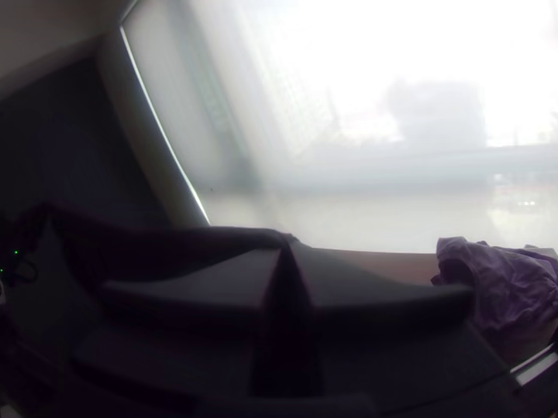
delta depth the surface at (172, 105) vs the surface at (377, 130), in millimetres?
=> 452
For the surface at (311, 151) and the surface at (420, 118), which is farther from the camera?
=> surface at (311, 151)
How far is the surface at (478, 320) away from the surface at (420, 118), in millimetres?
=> 528
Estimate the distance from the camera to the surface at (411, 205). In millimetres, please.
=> 779
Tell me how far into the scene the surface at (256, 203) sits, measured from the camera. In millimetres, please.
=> 1208
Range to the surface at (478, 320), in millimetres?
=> 343
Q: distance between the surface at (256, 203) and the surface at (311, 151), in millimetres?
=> 423
